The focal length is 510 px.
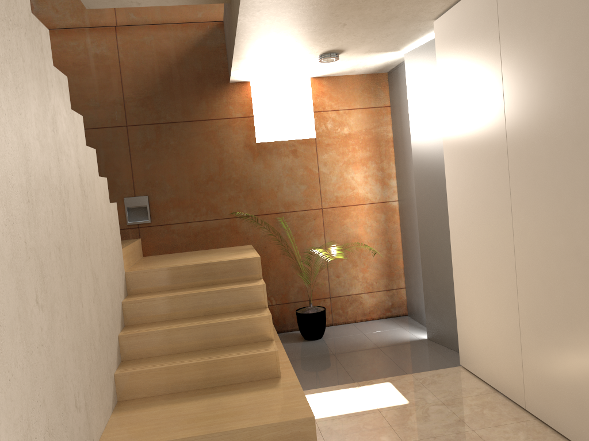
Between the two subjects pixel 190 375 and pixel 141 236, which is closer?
pixel 190 375

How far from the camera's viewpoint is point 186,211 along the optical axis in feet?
16.2

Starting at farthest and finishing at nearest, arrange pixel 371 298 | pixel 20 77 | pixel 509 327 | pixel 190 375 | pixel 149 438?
pixel 371 298 → pixel 190 375 → pixel 509 327 → pixel 149 438 → pixel 20 77

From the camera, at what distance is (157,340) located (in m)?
3.49

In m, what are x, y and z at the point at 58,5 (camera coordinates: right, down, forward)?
(-2.21, -2.02, 4.78)

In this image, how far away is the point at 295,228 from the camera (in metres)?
5.13

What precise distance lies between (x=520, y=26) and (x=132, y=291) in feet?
10.3

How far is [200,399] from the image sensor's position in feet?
10.3

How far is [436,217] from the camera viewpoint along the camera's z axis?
4.18 metres

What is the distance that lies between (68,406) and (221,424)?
0.83m

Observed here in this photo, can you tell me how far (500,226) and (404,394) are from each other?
1.26 meters

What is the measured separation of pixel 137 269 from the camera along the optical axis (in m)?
4.01

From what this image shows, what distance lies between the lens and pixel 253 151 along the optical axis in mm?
5024

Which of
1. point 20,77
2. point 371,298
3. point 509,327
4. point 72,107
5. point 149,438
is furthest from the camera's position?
point 371,298

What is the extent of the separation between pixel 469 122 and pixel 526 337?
1352 millimetres

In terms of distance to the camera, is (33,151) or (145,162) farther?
(145,162)

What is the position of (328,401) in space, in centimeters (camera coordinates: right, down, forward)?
(22, 119, 336)

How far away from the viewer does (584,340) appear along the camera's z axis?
7.87ft

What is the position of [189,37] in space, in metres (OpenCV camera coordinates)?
(-1.00, -1.75, 4.88)

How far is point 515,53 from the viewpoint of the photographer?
8.83ft

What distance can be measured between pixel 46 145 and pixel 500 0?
96.7 inches

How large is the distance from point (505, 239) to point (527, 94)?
0.83 metres

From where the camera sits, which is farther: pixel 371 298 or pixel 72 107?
pixel 371 298
